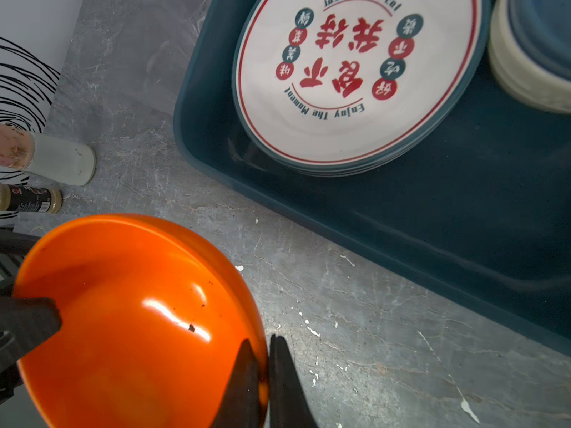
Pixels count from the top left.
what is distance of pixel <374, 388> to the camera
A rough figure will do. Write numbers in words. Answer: two hundred twenty-two millimetres
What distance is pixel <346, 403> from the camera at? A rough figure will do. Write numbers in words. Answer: two hundred twenty-seven millimetres
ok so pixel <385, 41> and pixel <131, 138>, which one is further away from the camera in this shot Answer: pixel <131, 138>
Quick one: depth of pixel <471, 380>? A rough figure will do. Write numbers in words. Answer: two hundred four millimetres
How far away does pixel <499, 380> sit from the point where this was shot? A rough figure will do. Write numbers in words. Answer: two hundred millimetres
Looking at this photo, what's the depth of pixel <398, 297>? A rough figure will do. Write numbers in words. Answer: two hundred twenty-two millimetres
